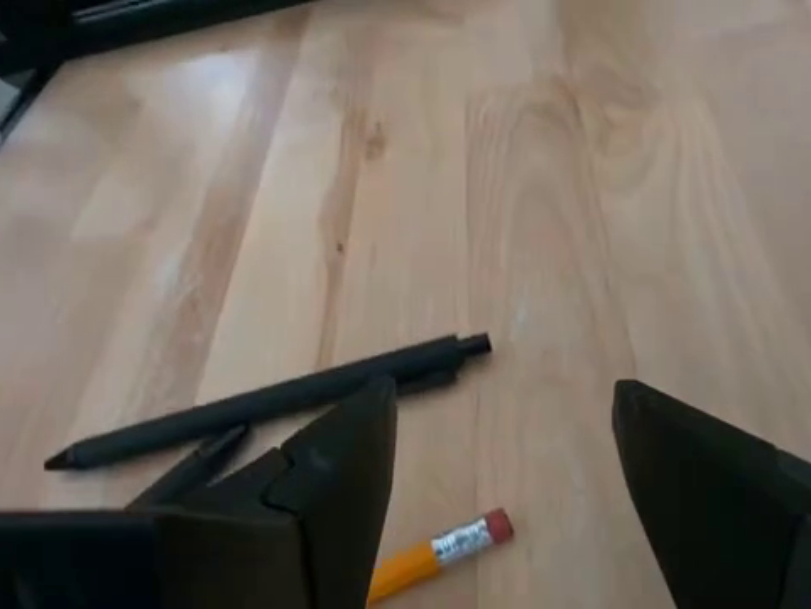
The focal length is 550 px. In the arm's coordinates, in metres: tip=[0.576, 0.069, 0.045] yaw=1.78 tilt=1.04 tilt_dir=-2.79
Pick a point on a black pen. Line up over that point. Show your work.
Black pen: at (424, 364)
Spot straight below the gripper: (532, 478)
Offset right in the image ≈ -0.029 m
Offset up in the image ≈ 0.034 m
Image right, in the arm's axes = (cos(yaw), sin(yaw)) = (cos(1.78), sin(1.78)) = (-0.208, 0.978)
Image up, in the arm's axes = (-sin(yaw), cos(yaw)) = (-0.978, -0.208)
Move = offset right · image right + offset up · image up = -0.029 · (-0.208, 0.978) + 0.034 · (-0.978, -0.208) = (-0.027, -0.035) m
New position = tip + move = (0.576, 0.069) + (-0.027, -0.035) = (0.549, 0.034) m
Distance to move = √((-0.027)² + (-0.035)²) = 0.044 m
Lined up to begin with (within 0.02 m)? 0.044 ≥ 0.02, so no
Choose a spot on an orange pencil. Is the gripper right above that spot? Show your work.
Orange pencil: at (477, 535)
Spot straight below the gripper: (532, 478)
Offset right in the image ≈ -0.015 m
Offset up in the image ≈ -0.014 m
Image right, in the arm's axes = (cos(yaw), sin(yaw)) = (cos(1.78), sin(1.78)) = (-0.208, 0.978)
Image up, in the arm's axes = (-sin(yaw), cos(yaw)) = (-0.978, -0.208)
Move = offset right · image right + offset up · image up = -0.015 · (-0.208, 0.978) + (-0.014) · (-0.978, -0.208) = (0.017, -0.012) m
New position = tip + move = (0.576, 0.069) + (0.017, -0.012) = (0.593, 0.057) m
Distance to move = √(0.017² + (-0.012)²) = 0.021 m
Lined up (within 0.02 m)? 0.021 ≥ 0.02, so no
